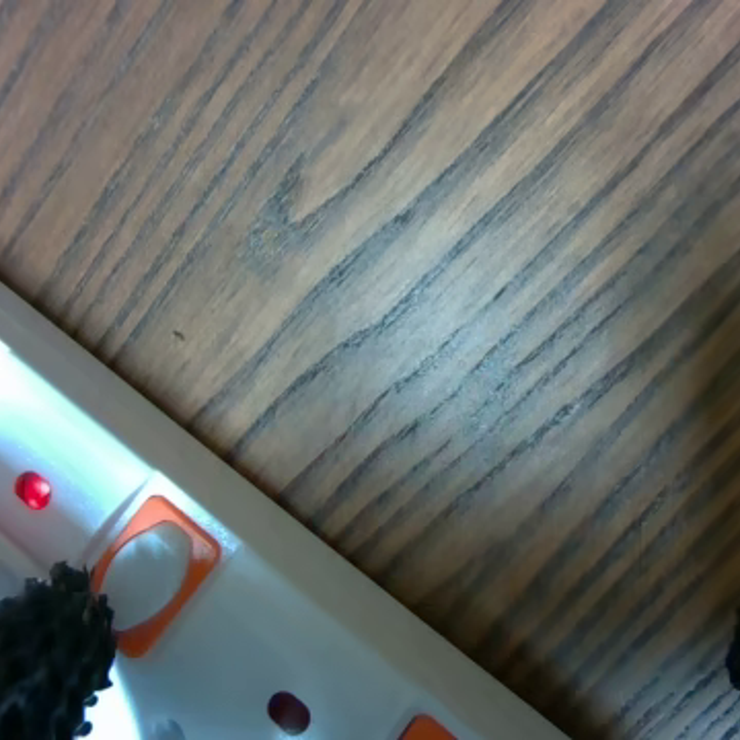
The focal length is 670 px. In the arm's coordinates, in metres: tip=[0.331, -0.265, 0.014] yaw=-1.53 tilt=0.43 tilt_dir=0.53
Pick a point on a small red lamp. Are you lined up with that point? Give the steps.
Small red lamp: pixel (31, 490)
Spot straight below the gripper: (464, 559)
Offset right in the picture ≈ -0.067 m
Offset up in the picture ≈ 0.014 m
Picture right, in the arm's axes = (cos(yaw), sin(yaw)) = (cos(-1.53), sin(-1.53)) = (0.041, -0.999)
Picture up, in the arm's axes = (-sin(yaw), cos(yaw)) = (0.999, 0.041)
Move = offset right × picture right + offset up × picture up = -0.067 × (0.041, -0.999) + 0.014 × (0.999, 0.041) = (0.011, 0.068) m
Target = tip + move = (0.331, -0.265) + (0.011, 0.068) = (0.342, -0.197) m
Length of the move = √(0.011² + 0.068²) = 0.069 m
Lined up (within 0.02 m)? 0.069 ≥ 0.02, so no
